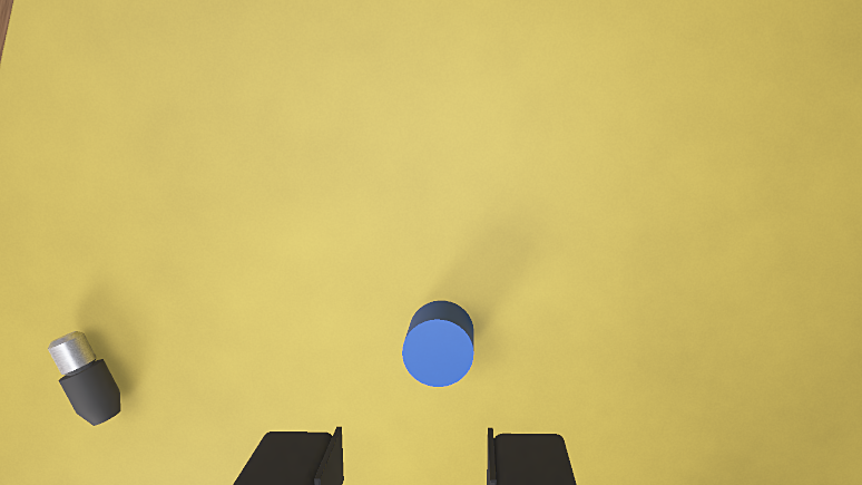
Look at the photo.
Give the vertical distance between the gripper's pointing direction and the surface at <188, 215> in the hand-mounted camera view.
2.4 centimeters up
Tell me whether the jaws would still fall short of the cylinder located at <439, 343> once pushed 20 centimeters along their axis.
no
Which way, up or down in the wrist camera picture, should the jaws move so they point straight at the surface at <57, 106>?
up
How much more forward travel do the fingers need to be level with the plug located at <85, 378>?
approximately 9.4 centimeters
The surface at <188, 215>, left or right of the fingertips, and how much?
9.4 centimeters to the left
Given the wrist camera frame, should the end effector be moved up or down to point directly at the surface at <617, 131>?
up
